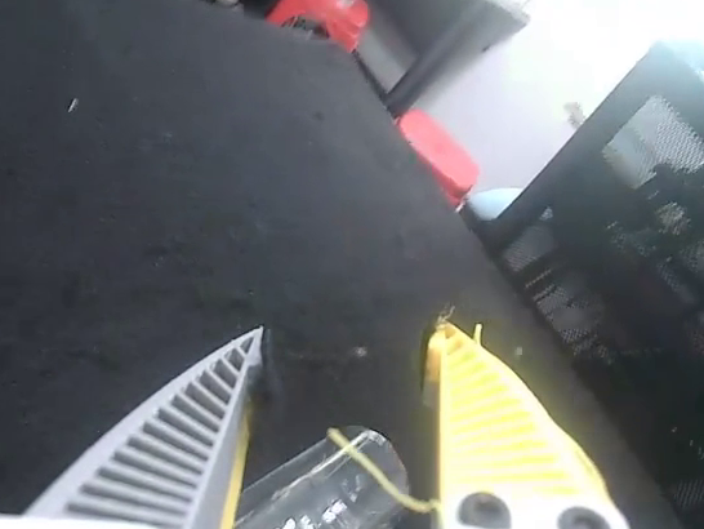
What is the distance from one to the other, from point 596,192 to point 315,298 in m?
0.362

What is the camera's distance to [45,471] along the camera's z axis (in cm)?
17.5

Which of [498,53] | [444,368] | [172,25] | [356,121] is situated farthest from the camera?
[498,53]

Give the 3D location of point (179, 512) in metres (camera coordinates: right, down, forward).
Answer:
(-0.023, 0.033, 0.080)

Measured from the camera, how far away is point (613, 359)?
1.996ft

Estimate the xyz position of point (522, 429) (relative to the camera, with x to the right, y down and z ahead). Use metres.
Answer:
(0.027, 0.026, 0.095)

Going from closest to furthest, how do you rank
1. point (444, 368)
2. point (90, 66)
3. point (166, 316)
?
point (444, 368)
point (166, 316)
point (90, 66)

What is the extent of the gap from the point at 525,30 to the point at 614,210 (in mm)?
1058

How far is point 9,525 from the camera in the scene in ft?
0.221

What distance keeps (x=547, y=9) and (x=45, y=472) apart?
1520 millimetres

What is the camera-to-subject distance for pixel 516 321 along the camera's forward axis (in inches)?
16.78

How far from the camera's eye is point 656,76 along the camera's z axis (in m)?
0.477

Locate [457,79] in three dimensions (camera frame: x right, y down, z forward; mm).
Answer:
(280, -494, 1558)

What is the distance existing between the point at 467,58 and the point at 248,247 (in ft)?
4.604

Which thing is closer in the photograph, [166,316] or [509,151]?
[166,316]

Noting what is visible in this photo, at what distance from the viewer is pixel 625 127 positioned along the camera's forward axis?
50.8cm

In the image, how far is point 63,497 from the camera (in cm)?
7.6

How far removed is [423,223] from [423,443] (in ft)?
0.573

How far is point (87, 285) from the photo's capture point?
218mm

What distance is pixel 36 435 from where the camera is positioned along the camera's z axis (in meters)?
0.179

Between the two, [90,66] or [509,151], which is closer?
[90,66]

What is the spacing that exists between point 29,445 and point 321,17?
3.959 ft
